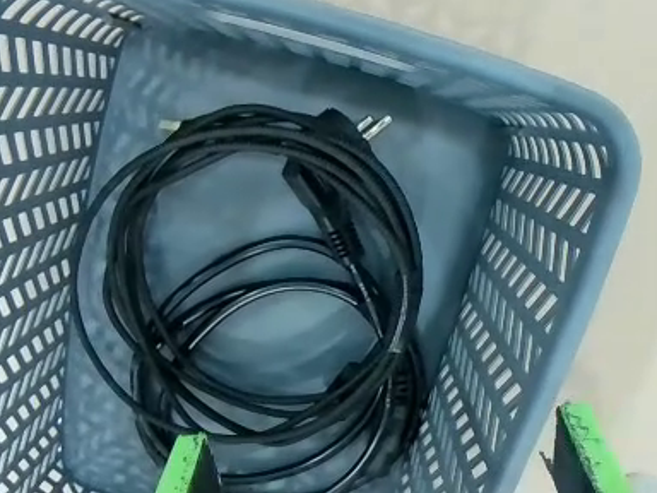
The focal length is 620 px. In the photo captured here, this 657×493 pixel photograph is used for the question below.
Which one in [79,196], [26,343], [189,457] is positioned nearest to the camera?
[189,457]

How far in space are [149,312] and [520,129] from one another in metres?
0.207

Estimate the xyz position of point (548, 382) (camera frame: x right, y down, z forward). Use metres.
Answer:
(0.072, 0.045, 0.193)

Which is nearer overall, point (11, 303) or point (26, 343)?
point (11, 303)

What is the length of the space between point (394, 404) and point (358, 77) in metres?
0.168

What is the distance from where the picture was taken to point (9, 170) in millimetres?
221

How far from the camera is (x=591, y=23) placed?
0.280 m

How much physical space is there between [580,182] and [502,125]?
0.097 metres

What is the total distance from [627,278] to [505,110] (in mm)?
138

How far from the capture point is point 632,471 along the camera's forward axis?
1.141ft

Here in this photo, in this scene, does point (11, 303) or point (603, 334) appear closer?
point (11, 303)

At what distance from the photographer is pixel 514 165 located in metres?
0.281

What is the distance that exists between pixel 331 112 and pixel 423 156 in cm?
5.2

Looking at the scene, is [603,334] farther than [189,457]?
Yes

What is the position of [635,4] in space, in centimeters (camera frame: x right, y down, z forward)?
(15.7, -12.7, 27.6)

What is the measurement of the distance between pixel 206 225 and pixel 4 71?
0.138m

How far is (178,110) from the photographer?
0.970ft

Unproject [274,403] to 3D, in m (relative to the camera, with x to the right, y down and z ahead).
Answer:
(-0.030, 0.084, 0.325)

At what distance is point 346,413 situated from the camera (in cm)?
31.9

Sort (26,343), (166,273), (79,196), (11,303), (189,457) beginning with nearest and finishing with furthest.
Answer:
1. (189,457)
2. (11,303)
3. (26,343)
4. (79,196)
5. (166,273)

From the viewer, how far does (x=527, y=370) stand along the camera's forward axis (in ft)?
0.679

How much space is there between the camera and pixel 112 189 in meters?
0.298

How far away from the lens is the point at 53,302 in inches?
11.70
